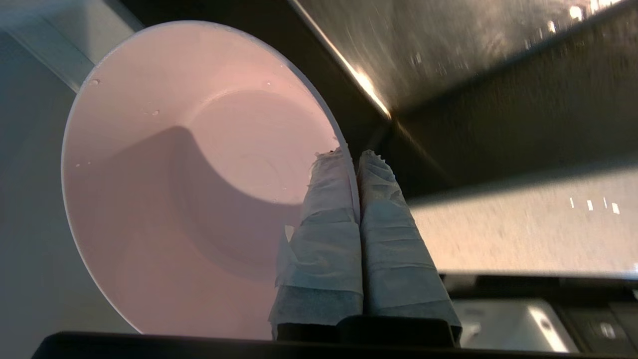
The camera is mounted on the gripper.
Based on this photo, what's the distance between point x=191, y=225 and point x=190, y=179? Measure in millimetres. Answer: around 26mm
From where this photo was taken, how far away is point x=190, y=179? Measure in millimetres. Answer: around 178mm
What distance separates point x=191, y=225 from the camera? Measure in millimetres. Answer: around 181mm
